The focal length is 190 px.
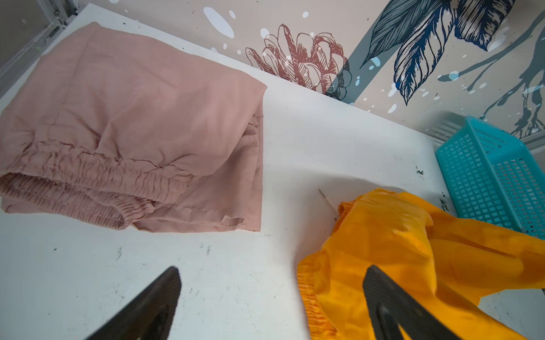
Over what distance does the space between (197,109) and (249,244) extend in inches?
7.77

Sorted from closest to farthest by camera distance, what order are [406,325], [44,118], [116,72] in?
[406,325], [44,118], [116,72]

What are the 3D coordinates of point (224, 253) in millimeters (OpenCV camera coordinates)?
(-64, 112, 260)

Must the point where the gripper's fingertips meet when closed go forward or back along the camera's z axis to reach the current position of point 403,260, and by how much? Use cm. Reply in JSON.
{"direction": "forward", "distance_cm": 9.4}

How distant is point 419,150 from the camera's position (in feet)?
1.75

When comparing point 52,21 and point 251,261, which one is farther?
point 52,21

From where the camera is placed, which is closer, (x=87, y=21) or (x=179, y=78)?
(x=179, y=78)

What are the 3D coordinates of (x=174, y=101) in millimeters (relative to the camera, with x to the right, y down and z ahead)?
(-138, -87, 275)

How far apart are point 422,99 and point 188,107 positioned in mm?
573

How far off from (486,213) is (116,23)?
2.704ft

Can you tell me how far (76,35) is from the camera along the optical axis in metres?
0.27

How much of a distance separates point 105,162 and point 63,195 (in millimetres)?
49

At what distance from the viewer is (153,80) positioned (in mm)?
273

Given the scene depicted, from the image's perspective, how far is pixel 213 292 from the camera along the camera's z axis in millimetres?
238

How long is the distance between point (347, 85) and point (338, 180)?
0.790 feet

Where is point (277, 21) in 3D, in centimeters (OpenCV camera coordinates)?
(1.3, -26.1, 37.2)

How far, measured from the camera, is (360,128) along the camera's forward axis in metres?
0.48

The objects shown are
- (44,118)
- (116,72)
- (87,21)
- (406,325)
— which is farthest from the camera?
(87,21)

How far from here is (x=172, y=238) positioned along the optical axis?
24.6 cm

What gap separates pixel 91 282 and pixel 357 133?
516 millimetres

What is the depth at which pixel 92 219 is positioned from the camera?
0.689 ft

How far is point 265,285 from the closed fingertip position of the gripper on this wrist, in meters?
0.20

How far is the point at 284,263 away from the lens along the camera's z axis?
0.28 meters

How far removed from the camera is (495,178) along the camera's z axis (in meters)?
0.40

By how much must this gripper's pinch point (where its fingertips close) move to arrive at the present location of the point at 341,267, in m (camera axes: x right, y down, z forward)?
(0.078, 0.055, 0.117)

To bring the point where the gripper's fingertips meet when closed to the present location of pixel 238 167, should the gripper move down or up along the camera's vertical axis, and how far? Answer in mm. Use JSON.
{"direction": "up", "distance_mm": 48}
